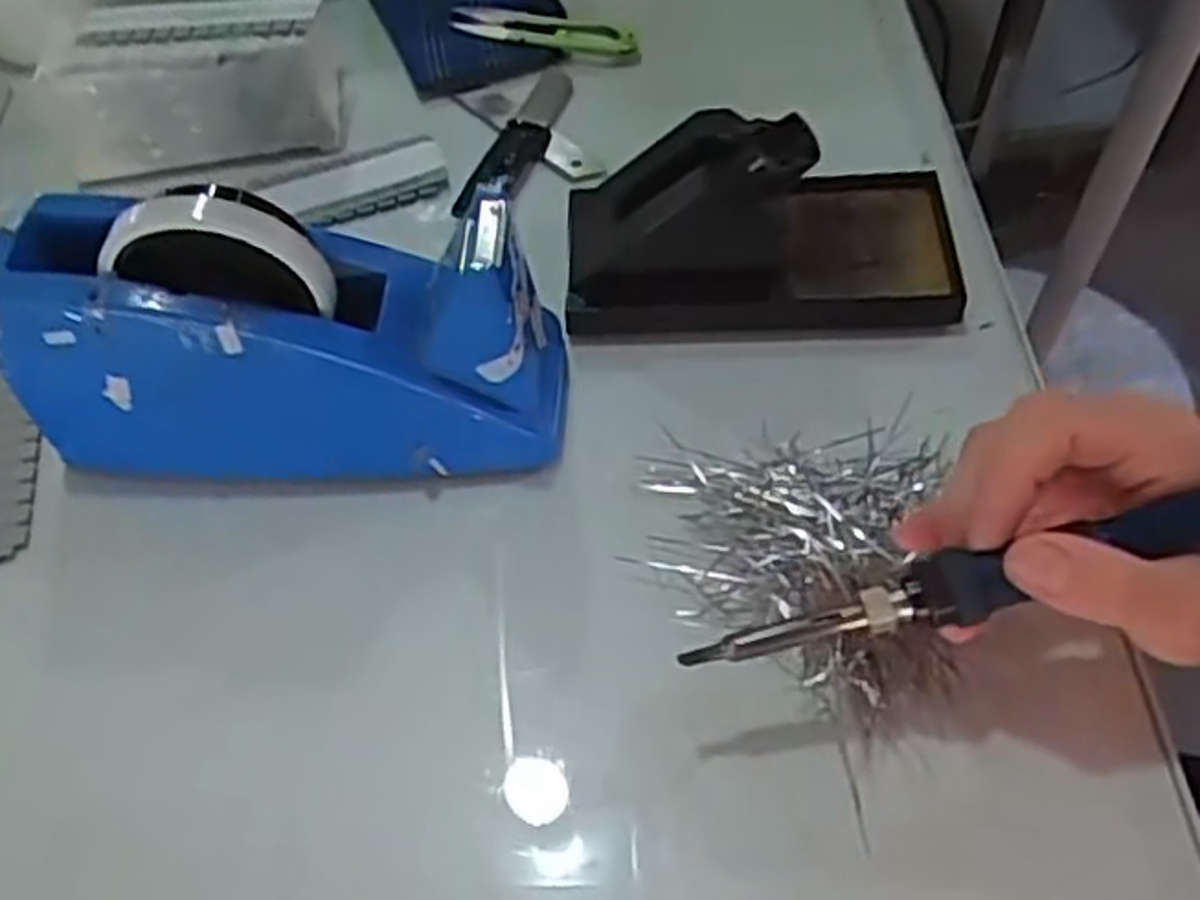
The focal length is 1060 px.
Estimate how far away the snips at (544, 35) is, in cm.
57.5
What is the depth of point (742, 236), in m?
0.407
